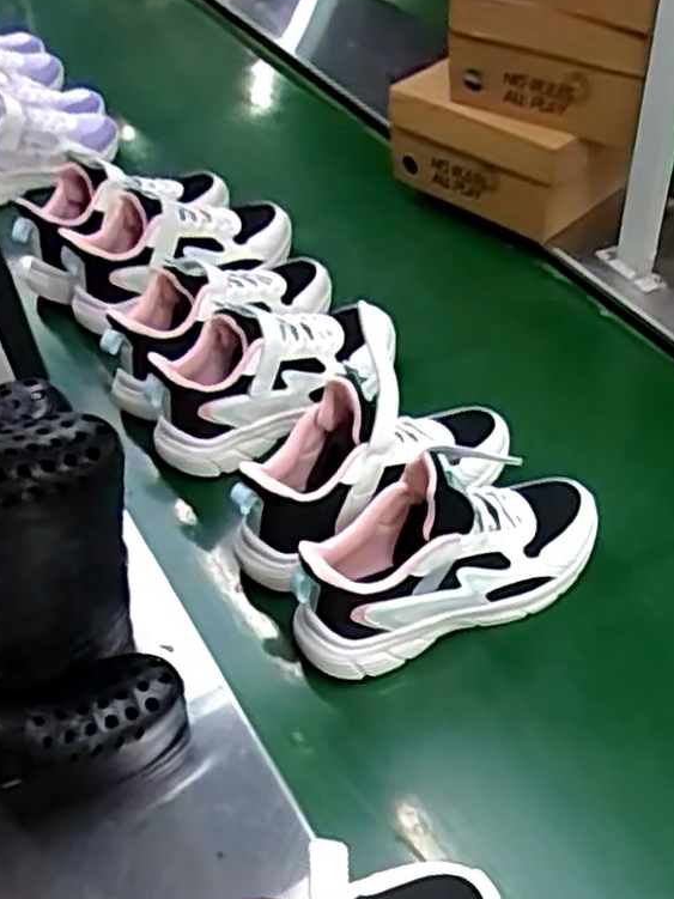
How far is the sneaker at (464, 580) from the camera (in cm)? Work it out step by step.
Edges: (292, 623), (596, 500)
Real span across the line of sight ≈ 25.5 cm
Span in pixels = √((596 - 292)² + (623 - 500)²) = 328 px
Focal length ≈ 900 px
Depth = focal length × real span / span in pixels = 900 × 25.5 / 328 = 70.0 cm
